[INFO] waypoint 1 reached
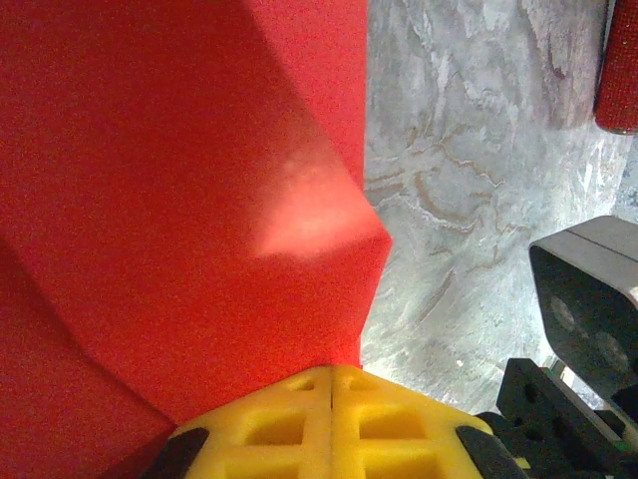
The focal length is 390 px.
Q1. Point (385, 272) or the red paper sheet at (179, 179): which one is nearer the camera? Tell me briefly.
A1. That's the red paper sheet at (179, 179).

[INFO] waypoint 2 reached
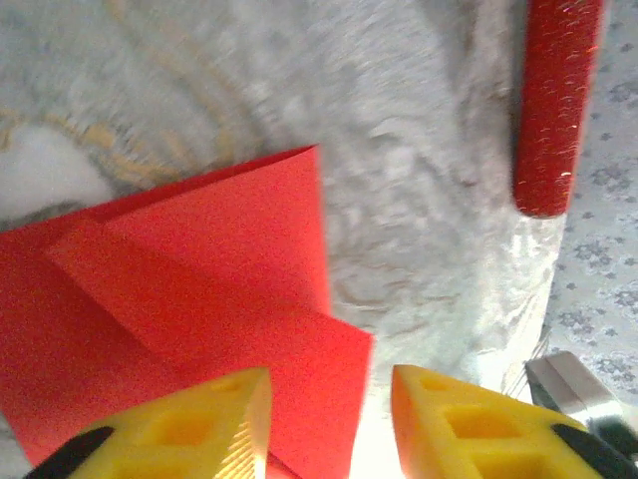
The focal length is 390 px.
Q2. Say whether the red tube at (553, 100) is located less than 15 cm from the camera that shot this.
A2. no

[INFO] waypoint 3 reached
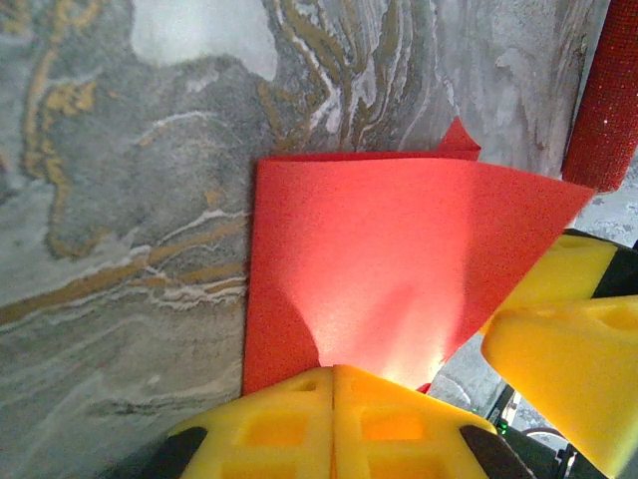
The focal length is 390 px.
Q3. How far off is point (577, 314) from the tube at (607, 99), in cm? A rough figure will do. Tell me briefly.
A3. About 21 cm apart.

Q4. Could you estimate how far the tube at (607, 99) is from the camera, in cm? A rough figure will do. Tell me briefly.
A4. About 24 cm.

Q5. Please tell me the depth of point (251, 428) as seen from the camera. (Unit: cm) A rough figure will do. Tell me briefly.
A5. Depth: 7 cm.

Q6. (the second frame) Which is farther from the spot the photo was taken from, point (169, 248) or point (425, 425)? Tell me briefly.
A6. point (169, 248)

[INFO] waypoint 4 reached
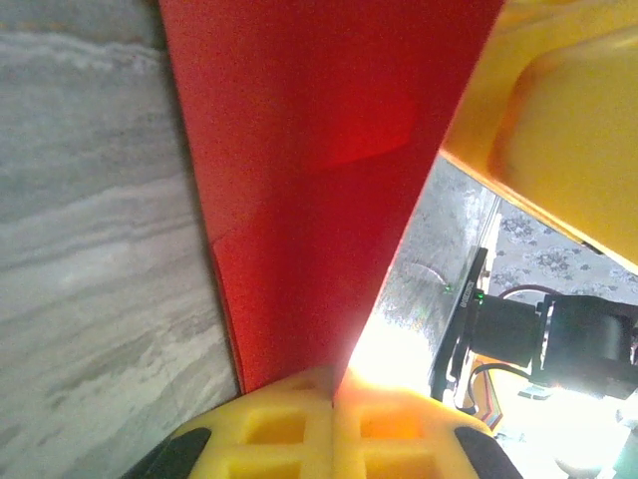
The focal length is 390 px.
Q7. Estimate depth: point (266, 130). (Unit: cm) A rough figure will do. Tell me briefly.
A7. Point (266, 130) sits about 6 cm away.

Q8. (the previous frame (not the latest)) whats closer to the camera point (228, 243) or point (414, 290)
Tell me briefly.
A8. Point (228, 243) is nearer the lens.

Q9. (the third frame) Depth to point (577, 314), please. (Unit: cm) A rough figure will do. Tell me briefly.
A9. Depth: 10 cm.

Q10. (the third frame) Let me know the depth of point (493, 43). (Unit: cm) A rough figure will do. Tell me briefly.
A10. Around 12 cm.

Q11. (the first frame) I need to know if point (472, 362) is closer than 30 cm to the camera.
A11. yes

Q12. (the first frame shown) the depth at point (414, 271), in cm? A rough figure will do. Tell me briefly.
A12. Somewhere near 12 cm.

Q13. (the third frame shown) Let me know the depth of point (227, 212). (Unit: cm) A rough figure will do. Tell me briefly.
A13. About 6 cm from the camera.

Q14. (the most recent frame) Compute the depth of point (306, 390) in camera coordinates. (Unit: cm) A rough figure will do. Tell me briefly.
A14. Approximately 8 cm.

